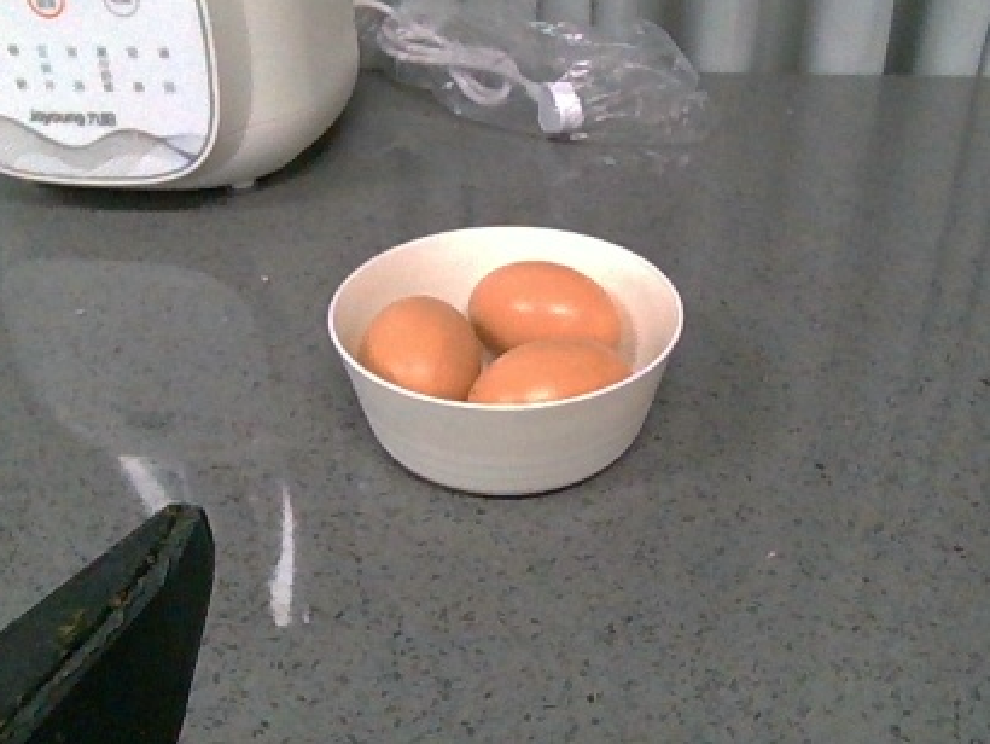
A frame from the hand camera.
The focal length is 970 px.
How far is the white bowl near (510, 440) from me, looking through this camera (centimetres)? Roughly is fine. The camera sees the white bowl near (510, 440) at a depth of 29 cm.
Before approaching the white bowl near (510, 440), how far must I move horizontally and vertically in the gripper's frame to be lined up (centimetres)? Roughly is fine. The in-plane displacement from the gripper axis to the white bowl near (510, 440) amounts to 1 cm left and 11 cm down.
